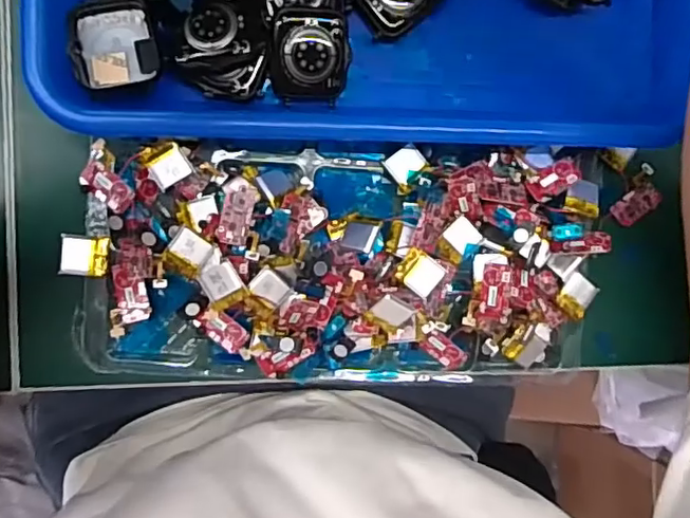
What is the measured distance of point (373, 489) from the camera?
0.29 metres

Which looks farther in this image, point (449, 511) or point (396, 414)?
point (396, 414)

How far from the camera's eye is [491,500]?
0.30 m

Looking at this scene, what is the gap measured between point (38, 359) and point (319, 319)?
0.15 metres

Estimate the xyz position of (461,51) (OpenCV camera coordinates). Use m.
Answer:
(0.060, -0.106, 0.322)

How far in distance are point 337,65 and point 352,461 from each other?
194 mm

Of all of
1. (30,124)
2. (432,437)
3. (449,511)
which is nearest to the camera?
(449,511)

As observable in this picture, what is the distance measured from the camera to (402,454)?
0.32 meters

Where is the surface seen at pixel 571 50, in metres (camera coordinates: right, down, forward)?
(0.121, -0.112, 0.336)

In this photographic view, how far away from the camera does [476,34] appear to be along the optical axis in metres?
0.32

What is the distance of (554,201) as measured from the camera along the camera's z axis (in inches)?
12.99

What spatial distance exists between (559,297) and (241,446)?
184mm

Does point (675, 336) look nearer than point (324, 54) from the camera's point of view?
No

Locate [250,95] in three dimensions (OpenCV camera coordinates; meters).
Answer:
(-0.045, -0.079, 0.303)

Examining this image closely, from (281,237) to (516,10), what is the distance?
17.0cm

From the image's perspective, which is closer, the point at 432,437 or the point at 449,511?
the point at 449,511

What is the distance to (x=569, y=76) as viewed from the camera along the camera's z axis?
338 mm

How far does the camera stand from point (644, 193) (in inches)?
13.88

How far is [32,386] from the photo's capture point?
1.072 ft

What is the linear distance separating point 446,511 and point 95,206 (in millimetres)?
219

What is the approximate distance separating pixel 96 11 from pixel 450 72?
172 millimetres

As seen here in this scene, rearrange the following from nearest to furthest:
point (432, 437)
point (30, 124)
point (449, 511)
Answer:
point (449, 511)
point (30, 124)
point (432, 437)

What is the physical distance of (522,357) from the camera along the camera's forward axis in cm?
34.3
